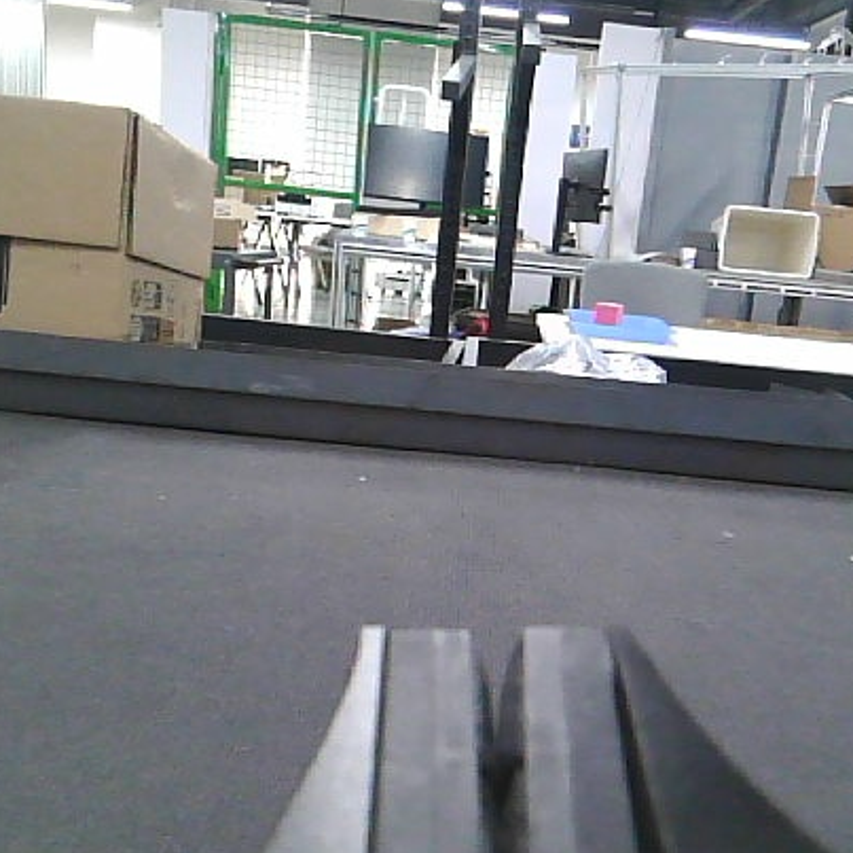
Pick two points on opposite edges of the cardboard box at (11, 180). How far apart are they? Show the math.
Real size ~ 12.4 cm
Endpoints: (3, 236), (24, 100)
Apparent size = sqrt((24 - 3)**2 + (236 - 100)**2) = 138 px
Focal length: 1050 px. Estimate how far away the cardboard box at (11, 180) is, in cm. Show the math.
Distance from the camera = focal length * real size / apparent size = 1050 * 12.4 / 138 = 94.3 cm
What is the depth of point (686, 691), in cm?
55.2
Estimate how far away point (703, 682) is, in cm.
56.2
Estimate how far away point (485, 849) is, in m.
0.082
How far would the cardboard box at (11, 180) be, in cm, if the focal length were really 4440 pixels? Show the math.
Distance from the camera = focal length * real size / apparent size = 4440 * 12.4 / 138 = 399.0 cm
